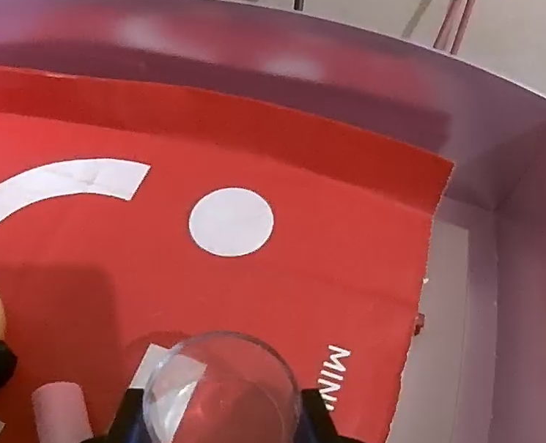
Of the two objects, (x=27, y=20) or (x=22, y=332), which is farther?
(x=27, y=20)

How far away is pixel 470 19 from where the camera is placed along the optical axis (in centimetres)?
95.8

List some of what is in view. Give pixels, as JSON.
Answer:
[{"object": "clear round glass jar", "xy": [223, 414]}]

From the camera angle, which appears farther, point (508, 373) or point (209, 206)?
point (209, 206)

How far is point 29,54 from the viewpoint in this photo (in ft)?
0.615

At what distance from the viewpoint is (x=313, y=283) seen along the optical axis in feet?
0.518

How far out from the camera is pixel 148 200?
0.176m

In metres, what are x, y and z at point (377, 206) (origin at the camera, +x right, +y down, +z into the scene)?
(0.042, -0.006, 0.177)

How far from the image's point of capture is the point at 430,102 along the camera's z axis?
6.35 inches

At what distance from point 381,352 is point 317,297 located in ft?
0.096

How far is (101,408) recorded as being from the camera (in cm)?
12.5

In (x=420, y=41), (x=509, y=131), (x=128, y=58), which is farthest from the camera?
(x=420, y=41)

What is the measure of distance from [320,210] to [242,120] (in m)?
0.048

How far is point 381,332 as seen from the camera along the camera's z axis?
14.8 cm

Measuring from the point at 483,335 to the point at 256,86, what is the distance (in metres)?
0.131

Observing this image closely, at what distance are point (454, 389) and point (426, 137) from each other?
0.318 feet

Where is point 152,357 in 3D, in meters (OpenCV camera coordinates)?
(-0.039, 0.044, 0.138)

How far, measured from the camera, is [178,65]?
0.178 meters
